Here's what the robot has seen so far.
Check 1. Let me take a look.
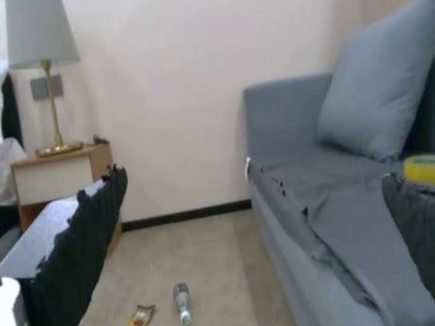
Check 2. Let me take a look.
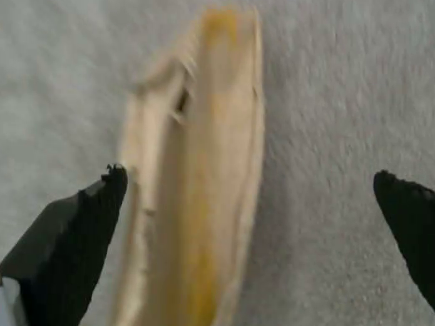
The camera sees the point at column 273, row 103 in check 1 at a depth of 173 cm.
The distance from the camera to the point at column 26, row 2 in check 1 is 147 cm.
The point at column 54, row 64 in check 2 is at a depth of 20 cm.
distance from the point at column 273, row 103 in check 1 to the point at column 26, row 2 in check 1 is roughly 127 cm
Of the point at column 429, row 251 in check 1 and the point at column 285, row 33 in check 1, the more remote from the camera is the point at column 285, row 33 in check 1.
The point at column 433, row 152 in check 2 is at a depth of 19 cm.
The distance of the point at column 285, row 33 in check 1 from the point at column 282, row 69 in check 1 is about 16 cm.
